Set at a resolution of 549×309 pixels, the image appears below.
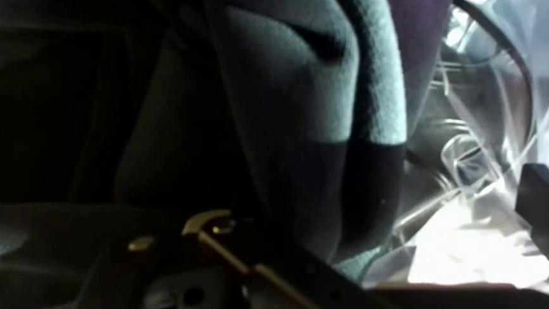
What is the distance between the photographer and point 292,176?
0.118m

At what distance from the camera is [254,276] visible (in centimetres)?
9.5

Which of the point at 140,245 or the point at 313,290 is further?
the point at 140,245

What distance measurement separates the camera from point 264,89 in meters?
0.110

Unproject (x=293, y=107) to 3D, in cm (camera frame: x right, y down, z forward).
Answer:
(0.5, -1.1, 11.0)

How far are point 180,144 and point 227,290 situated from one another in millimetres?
45

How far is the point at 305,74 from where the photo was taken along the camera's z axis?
0.107 meters

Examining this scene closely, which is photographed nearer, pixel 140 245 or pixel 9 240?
pixel 140 245

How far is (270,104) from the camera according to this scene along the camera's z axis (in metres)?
0.111

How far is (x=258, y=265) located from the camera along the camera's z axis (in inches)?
3.77

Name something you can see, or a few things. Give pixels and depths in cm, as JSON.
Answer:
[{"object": "hoodie", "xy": [292, 78], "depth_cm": 10.8}]

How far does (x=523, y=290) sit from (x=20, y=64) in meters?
0.198

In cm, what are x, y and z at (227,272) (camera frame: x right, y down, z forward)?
(-1.0, 2.7, 10.8)

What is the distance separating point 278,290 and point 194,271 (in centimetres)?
3.3

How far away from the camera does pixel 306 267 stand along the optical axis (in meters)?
0.093

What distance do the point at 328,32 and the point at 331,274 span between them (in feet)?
0.171

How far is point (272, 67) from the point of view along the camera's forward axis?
108mm
